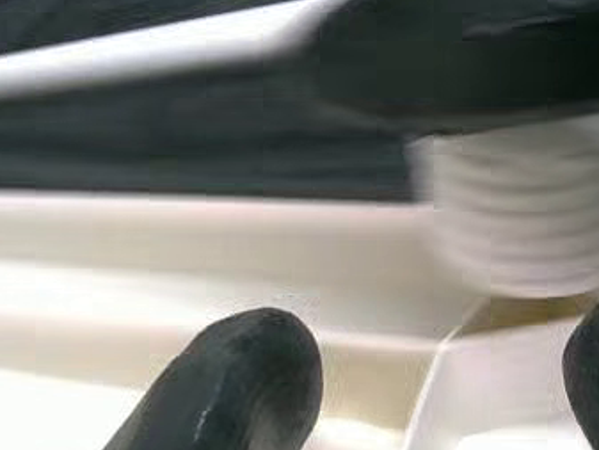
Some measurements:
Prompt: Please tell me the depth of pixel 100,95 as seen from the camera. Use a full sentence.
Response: Pixel 100,95 has a depth from the camera of 16.8 inches.

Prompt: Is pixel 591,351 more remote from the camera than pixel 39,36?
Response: nope

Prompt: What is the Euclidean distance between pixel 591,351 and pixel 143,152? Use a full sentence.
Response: The Euclidean distance from pixel 591,351 to pixel 143,152 measures 11.5 inches.

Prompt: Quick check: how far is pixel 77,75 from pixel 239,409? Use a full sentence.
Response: The segment joining pixel 77,75 and pixel 239,409 has a length of 15.6 inches.

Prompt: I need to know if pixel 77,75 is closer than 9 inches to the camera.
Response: nope

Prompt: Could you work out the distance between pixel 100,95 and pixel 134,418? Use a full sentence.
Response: distance from pixel 100,95 to pixel 134,418 is roughly 14.8 inches

